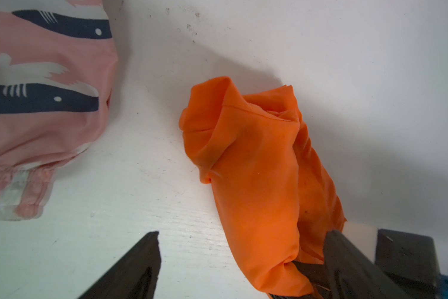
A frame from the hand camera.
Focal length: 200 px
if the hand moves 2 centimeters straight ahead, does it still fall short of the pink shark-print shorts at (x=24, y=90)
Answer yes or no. yes
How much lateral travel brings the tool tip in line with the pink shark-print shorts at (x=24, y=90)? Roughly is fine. 14 centimeters to the left or so.
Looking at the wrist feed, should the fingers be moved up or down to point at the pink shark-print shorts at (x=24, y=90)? Up, in the camera frame.
